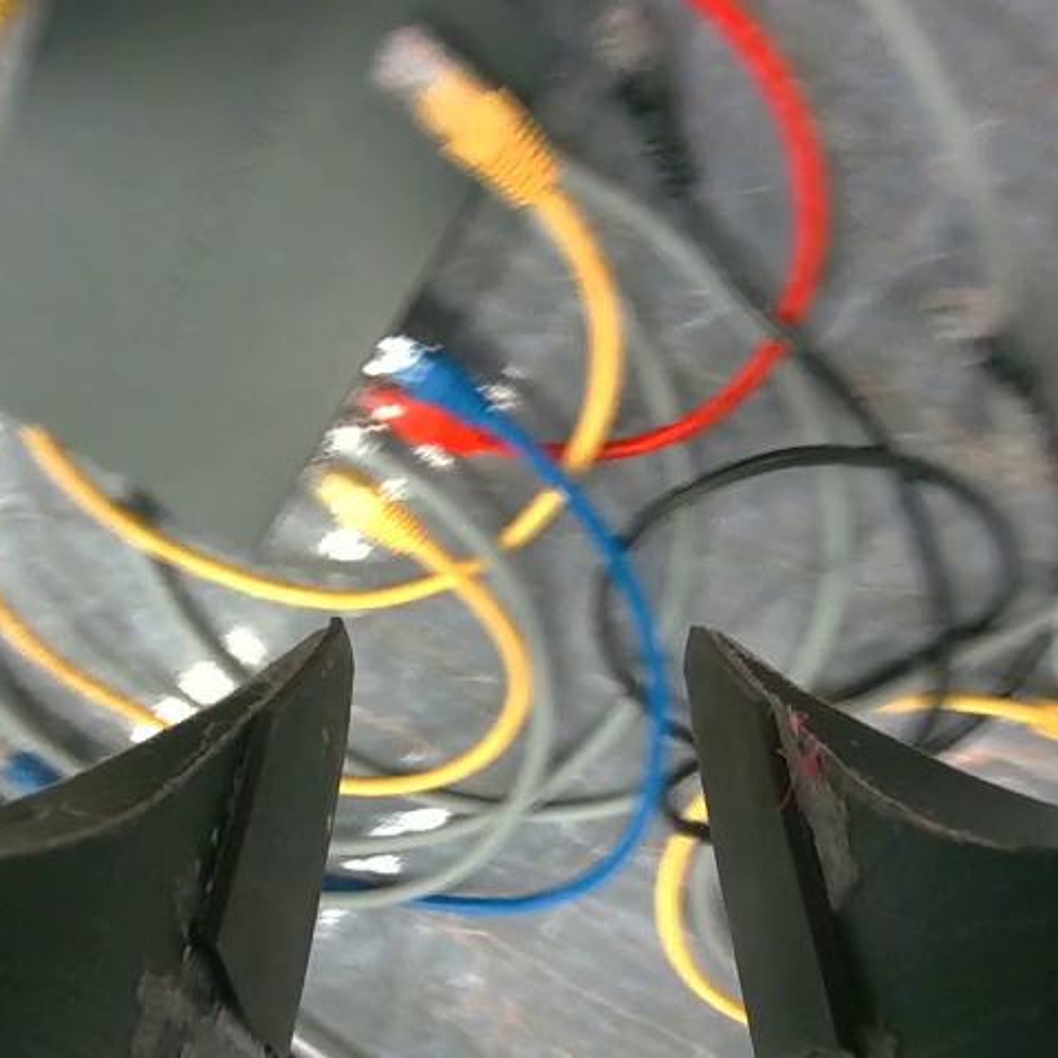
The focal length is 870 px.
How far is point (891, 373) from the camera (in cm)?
24.5
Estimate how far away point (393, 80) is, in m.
0.191
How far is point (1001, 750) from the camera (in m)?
0.296
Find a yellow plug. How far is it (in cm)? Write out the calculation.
Location: (481, 126)
Edge pixels: (446, 146), (491, 89)
Span in pixels = sqrt((491 - 446)**2 + (146 - 89)**2) = 73 px
Physical span ~ 1.7 cm
Depth = focal length * physical span / span in pixels = 870 * 1.7 / 73 = 20.3 cm
